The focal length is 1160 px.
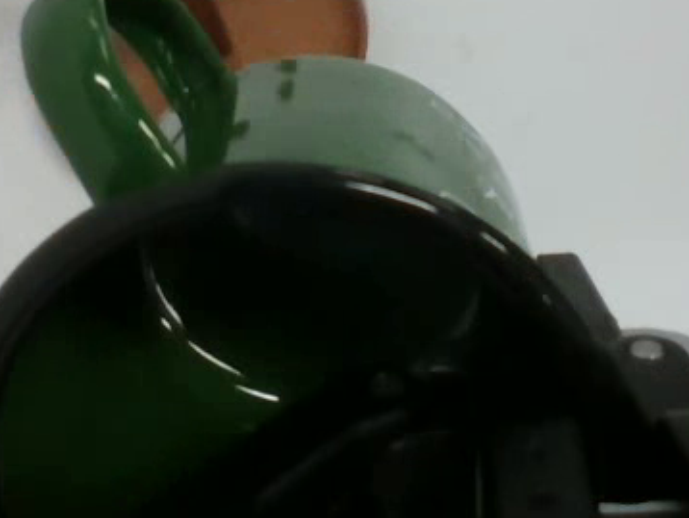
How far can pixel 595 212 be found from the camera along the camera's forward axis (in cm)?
49.2

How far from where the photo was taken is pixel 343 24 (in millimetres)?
507

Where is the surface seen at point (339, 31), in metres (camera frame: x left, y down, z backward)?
(0.002, -0.100, -0.506)

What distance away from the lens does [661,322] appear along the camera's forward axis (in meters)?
0.48

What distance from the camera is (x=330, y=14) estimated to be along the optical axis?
50.9cm

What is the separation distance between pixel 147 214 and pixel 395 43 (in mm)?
399

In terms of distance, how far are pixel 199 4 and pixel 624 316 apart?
0.698 ft

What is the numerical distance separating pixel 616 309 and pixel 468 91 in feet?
0.38

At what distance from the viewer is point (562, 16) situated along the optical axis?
1.707 feet

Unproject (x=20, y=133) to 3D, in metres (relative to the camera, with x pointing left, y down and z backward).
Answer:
(0.145, -0.056, -0.520)

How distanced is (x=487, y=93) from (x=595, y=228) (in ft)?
0.25

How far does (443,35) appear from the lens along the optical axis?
522mm

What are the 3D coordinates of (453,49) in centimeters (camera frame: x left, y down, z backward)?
(-4.9, -9.5, -51.9)

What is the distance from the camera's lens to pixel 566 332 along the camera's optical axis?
14.3cm

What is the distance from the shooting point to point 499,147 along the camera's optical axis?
19.78 inches

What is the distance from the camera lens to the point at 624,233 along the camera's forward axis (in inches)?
19.20

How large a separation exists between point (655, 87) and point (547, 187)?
6.7cm
